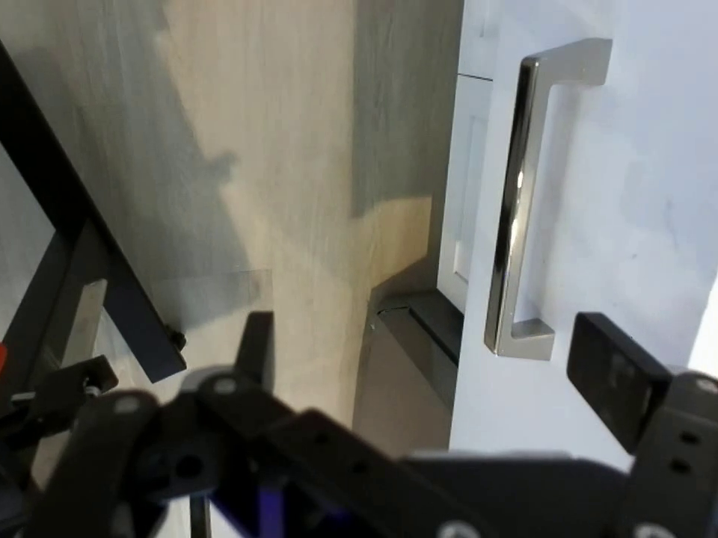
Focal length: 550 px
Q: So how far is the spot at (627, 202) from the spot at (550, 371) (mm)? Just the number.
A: 97
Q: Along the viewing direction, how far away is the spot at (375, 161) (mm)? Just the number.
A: 998
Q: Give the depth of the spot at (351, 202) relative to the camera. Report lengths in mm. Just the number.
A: 1014
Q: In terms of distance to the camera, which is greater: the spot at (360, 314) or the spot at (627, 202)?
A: spot at (360, 314)
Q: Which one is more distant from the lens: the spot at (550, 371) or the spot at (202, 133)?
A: spot at (202, 133)
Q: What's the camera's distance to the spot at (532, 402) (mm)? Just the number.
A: 298
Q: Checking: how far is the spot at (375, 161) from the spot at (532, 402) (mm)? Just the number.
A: 752
